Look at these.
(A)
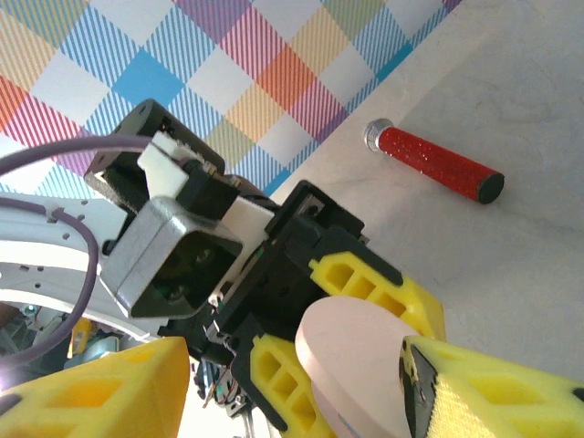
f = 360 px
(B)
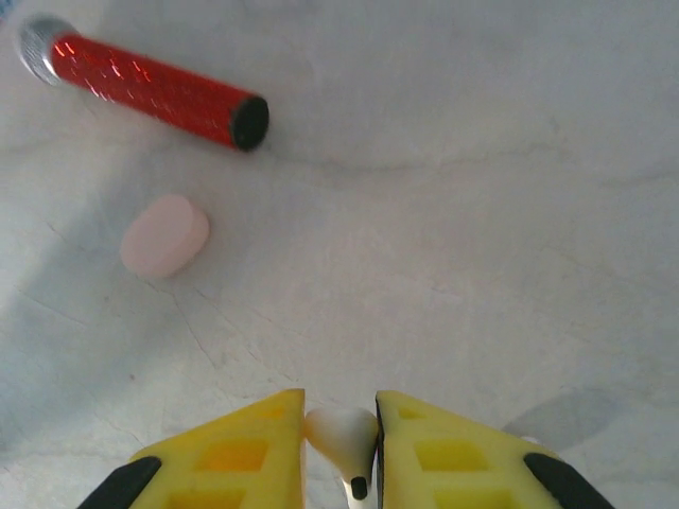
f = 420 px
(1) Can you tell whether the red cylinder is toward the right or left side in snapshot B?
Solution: left
